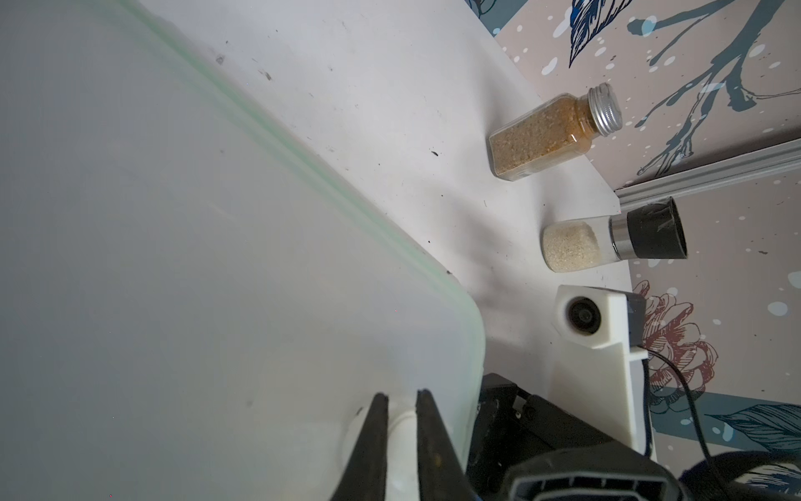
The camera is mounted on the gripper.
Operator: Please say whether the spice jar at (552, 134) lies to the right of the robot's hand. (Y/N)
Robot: Y
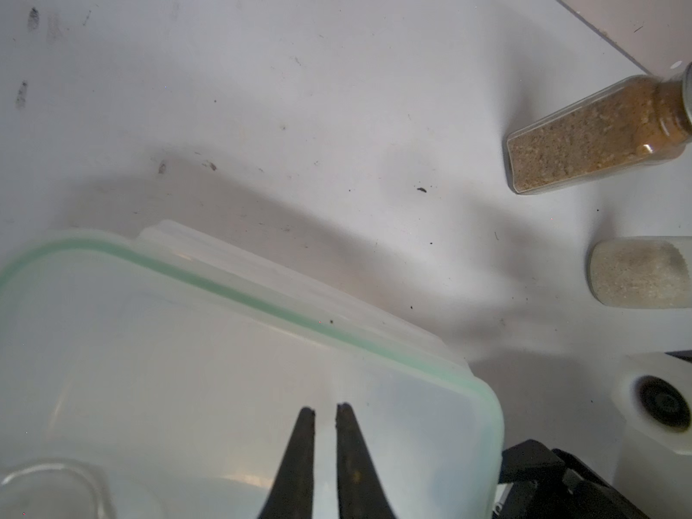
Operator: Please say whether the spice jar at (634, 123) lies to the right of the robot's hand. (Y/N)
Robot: Y
